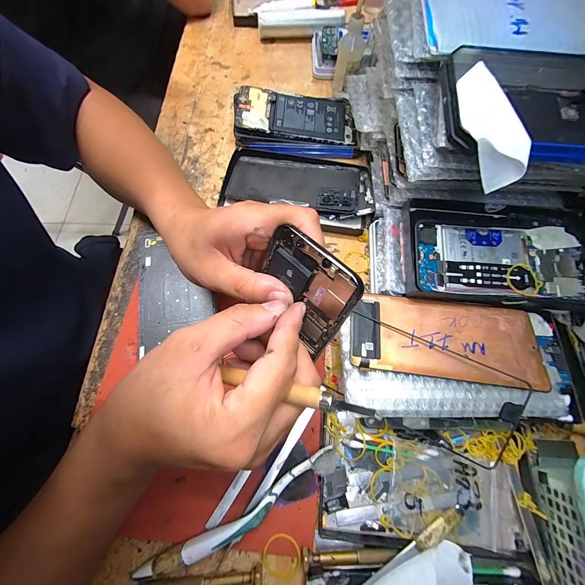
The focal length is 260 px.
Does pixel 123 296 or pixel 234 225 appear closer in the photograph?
pixel 234 225

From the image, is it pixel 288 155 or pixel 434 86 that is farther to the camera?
pixel 288 155

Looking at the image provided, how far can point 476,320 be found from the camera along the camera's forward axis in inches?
9.44

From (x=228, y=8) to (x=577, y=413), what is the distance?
2.414 feet

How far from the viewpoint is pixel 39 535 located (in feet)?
0.439

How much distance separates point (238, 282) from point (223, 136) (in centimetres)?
28.2

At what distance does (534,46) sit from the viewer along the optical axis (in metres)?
0.210

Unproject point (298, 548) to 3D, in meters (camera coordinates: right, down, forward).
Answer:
(0.004, 0.197, 0.204)

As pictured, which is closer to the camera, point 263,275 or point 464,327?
point 263,275

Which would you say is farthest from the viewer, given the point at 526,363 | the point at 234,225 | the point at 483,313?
the point at 483,313

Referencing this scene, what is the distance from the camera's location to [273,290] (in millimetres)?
179

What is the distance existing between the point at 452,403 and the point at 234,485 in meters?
0.189

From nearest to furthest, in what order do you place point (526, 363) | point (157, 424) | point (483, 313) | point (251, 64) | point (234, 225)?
point (157, 424) < point (234, 225) < point (526, 363) < point (483, 313) < point (251, 64)

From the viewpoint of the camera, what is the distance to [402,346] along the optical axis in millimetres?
231

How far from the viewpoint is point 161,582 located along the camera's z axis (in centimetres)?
19.5

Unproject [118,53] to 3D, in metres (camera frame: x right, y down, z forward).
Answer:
(-0.371, -0.510, 0.564)

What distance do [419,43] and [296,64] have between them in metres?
0.277

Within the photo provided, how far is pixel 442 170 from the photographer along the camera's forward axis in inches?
8.94

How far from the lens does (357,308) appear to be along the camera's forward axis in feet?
0.816

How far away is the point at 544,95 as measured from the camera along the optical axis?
0.702 feet

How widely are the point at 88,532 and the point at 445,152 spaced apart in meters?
0.354

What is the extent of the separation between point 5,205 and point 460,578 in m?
0.463

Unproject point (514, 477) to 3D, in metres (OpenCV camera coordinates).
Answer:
(0.185, 0.154, 0.220)
